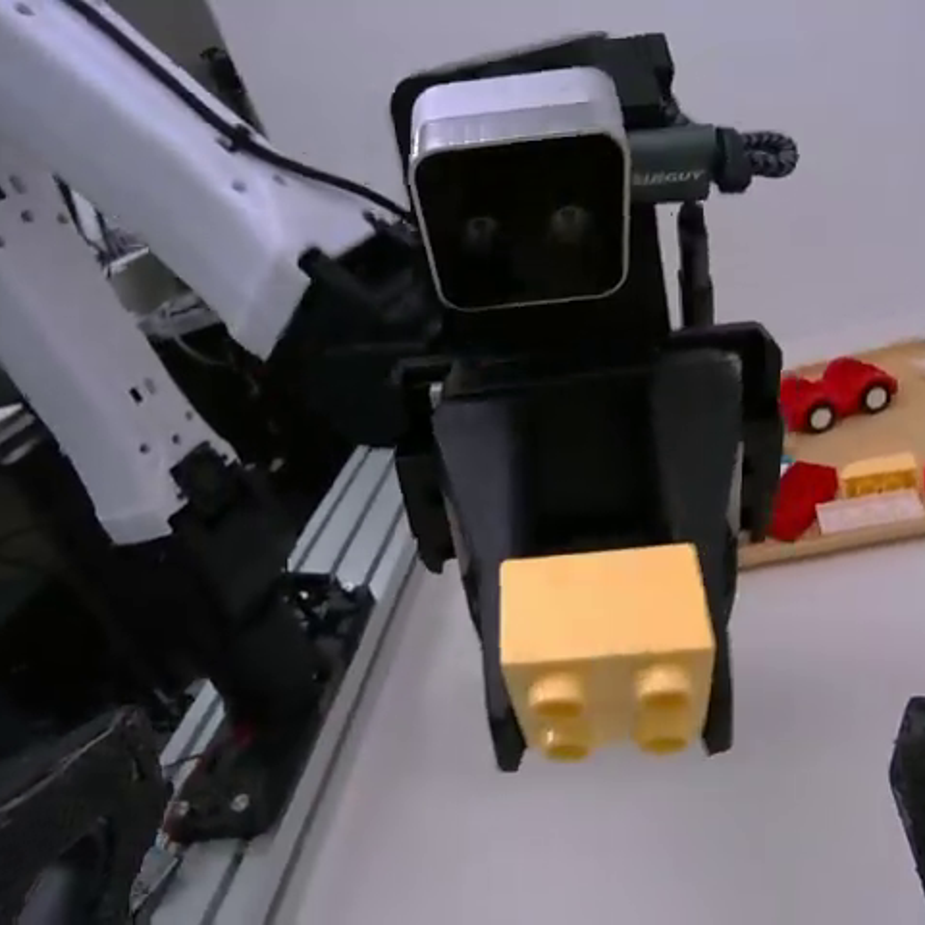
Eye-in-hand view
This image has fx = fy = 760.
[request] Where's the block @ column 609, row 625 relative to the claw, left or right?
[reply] right
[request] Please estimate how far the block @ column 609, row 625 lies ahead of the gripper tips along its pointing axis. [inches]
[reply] 0.9 inches
